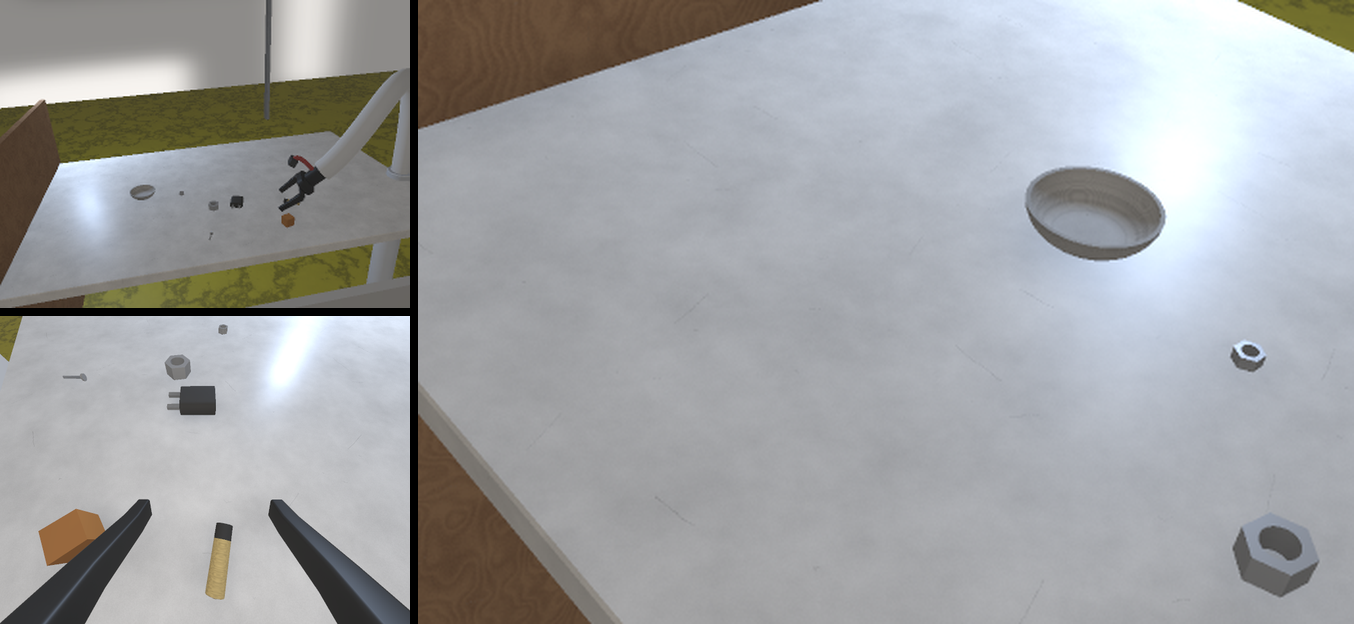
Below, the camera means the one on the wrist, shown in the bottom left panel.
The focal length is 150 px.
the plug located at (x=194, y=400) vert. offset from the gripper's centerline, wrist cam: up: 8.7 centimetres
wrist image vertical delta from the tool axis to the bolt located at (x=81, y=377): up: 12.1 centimetres
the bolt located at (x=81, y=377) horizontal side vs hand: left
